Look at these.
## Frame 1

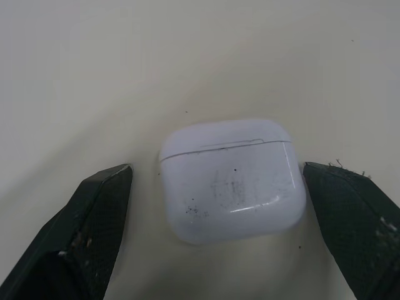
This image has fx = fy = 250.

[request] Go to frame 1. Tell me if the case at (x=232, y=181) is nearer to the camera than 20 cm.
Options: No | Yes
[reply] Yes
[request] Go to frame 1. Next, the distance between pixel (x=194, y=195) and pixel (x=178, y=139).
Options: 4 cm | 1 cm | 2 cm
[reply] 2 cm
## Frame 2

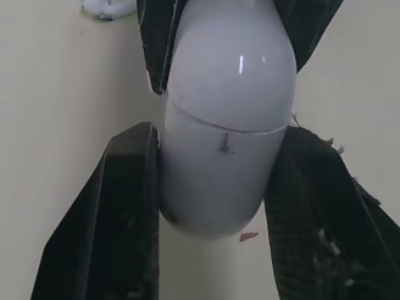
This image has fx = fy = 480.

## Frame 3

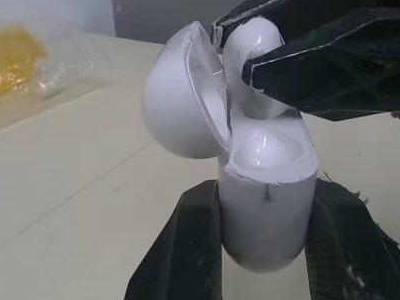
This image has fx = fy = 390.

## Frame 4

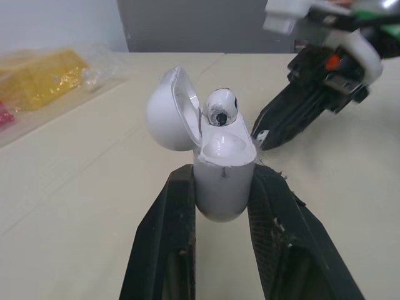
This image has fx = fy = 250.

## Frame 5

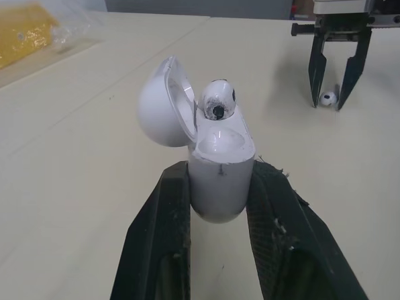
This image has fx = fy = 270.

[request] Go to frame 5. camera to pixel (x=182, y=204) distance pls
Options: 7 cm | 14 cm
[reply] 7 cm
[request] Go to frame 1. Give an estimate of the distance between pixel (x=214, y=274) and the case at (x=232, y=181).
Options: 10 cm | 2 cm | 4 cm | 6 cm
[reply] 4 cm
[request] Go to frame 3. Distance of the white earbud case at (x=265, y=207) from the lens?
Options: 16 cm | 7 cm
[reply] 7 cm
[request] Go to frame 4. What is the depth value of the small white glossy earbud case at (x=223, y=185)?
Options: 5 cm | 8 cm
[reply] 8 cm
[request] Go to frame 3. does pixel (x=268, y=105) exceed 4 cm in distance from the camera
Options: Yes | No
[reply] Yes
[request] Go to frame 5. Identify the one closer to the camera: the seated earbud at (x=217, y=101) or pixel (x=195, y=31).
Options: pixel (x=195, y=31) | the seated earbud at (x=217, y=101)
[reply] the seated earbud at (x=217, y=101)
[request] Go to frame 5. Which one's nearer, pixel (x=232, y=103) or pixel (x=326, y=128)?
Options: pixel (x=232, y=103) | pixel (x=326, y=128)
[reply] pixel (x=232, y=103)
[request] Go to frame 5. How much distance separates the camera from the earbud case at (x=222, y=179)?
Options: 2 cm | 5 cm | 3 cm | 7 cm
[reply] 7 cm
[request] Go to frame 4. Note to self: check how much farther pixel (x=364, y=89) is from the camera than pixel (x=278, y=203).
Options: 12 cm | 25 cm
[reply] 12 cm
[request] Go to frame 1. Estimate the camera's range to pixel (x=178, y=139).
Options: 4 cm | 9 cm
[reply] 9 cm
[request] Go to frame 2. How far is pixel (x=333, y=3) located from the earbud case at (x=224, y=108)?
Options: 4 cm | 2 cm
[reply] 4 cm
